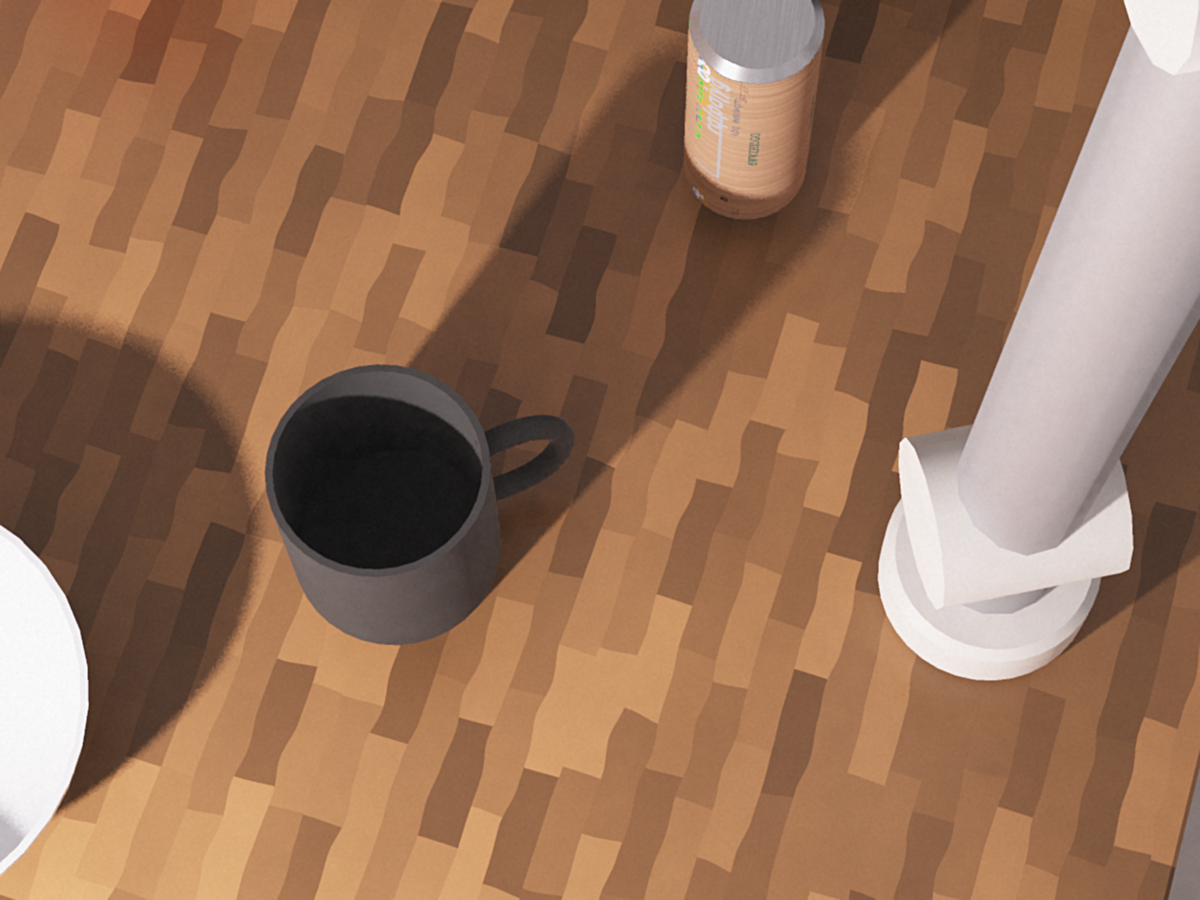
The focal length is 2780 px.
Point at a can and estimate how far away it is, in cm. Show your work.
Position in the image: (750, 102)
Edge pixels: (686, 106), (813, 111)
Size in pixels = sqrt((813 - 686)^2 + (111 - 106)^2) = 127 px
Actual size: about 5.1 cm
Distance = focal length * actual size / size in pixels = 2780 * 5.1 / 127 = 111.6 cm
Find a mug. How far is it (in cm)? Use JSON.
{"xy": [396, 499], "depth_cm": 115.4}
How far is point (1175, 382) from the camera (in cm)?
117.2
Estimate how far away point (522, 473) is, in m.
1.132
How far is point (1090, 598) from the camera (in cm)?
110.6
